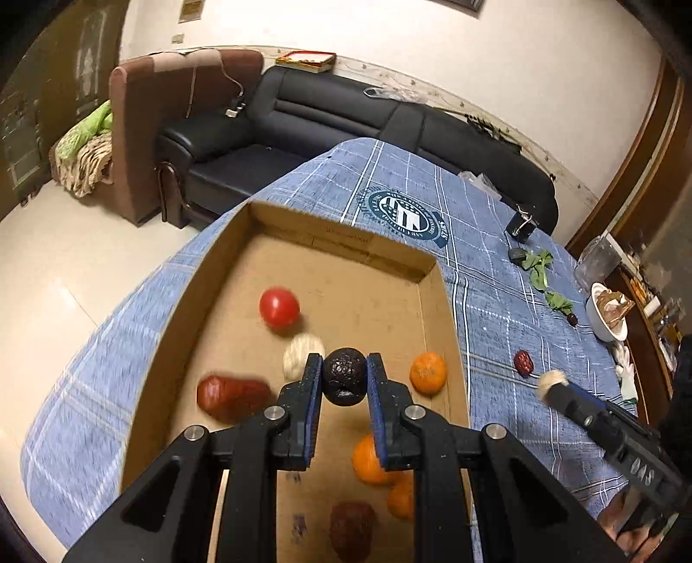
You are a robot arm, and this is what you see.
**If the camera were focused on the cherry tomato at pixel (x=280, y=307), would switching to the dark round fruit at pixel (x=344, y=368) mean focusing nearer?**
Yes

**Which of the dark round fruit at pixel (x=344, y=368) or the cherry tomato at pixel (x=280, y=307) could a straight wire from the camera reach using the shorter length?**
The dark round fruit

